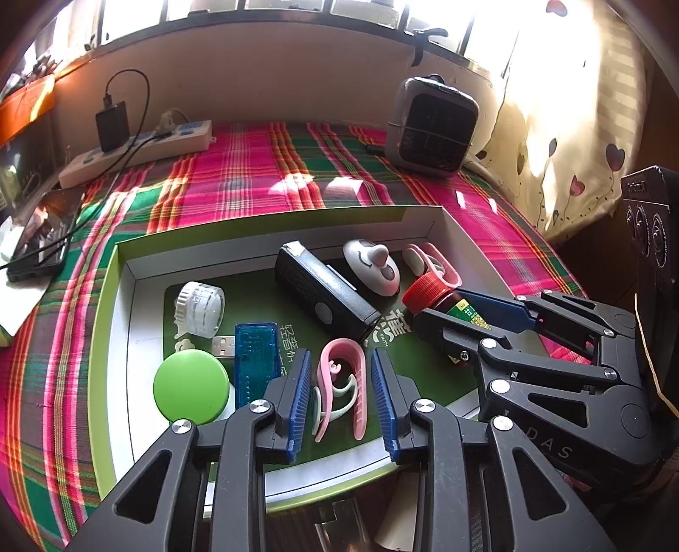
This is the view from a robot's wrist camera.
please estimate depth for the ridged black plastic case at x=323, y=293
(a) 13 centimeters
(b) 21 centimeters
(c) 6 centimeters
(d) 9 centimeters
a
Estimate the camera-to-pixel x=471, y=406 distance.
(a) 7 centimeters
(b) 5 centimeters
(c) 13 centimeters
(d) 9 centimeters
c
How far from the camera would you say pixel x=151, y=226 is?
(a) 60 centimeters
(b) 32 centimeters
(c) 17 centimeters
c
